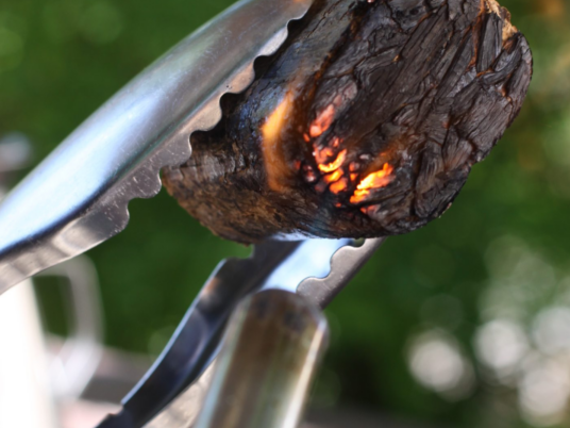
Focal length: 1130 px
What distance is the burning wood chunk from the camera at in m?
0.235
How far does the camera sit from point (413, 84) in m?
0.236
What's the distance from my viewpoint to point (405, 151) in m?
0.240
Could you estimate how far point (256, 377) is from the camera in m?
0.211
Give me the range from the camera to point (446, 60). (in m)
0.238
